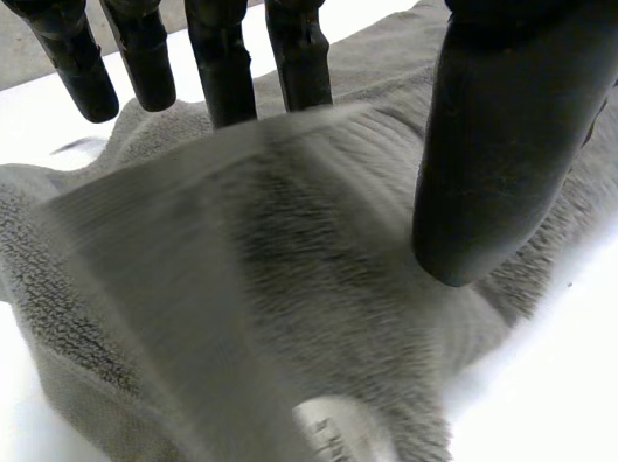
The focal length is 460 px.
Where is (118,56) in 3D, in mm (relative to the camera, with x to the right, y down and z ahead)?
(-265, -243, 628)

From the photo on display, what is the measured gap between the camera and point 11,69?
0.580 meters

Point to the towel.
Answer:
[304,306]

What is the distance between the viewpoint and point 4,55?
1.867 ft

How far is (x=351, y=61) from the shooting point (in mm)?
430

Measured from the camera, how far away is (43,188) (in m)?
0.260

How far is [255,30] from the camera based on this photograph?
2.177 feet

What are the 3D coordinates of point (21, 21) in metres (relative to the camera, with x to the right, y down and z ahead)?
(-0.365, -0.267, 0.569)

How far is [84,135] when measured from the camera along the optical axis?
19.07 inches

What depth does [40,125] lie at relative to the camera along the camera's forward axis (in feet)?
1.662

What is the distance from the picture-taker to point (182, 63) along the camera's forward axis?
591mm
